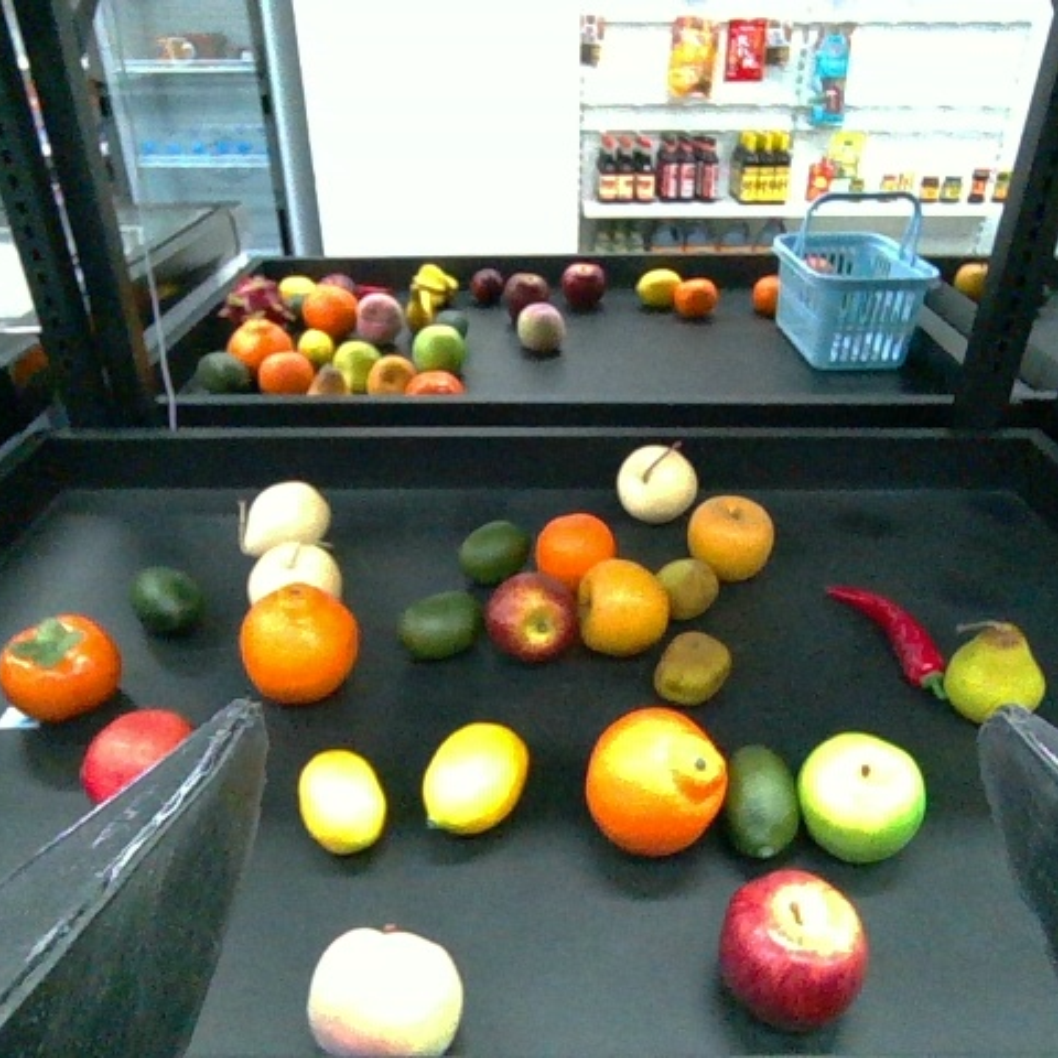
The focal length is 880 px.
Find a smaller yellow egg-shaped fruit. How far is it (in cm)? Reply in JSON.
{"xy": [342, 801], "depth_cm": 58.7}
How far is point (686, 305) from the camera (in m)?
1.61
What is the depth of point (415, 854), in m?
0.60
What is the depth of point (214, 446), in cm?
101.5
